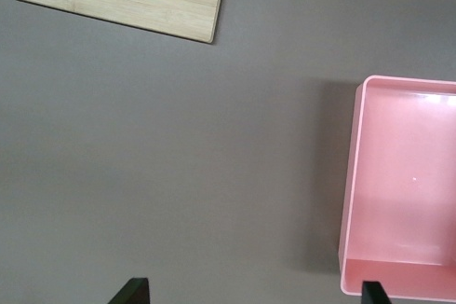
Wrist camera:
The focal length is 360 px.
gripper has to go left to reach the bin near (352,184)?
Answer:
no
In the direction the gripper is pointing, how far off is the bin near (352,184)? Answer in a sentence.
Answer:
The approach-axis offset between the TCP and the bin near (352,184) is 13.6in.
